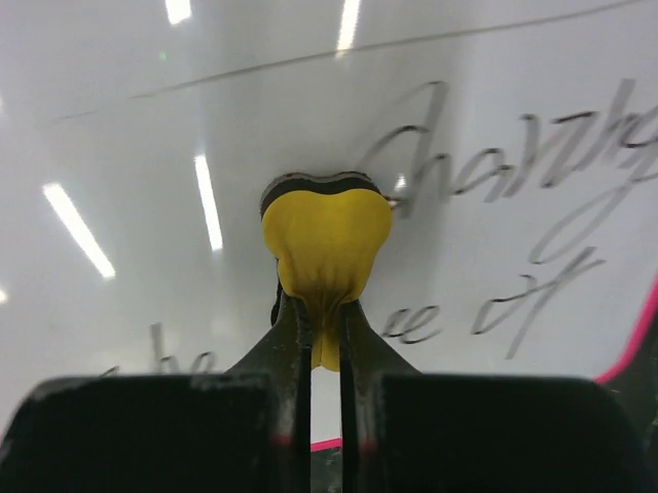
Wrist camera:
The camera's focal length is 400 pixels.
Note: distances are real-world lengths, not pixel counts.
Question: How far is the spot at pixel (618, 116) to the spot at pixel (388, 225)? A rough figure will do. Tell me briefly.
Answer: They're about 4 inches apart.

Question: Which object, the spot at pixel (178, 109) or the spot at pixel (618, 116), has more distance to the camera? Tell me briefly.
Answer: The spot at pixel (618, 116) lies farther out.

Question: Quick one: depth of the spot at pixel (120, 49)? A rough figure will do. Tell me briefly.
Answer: Close to 4 inches.

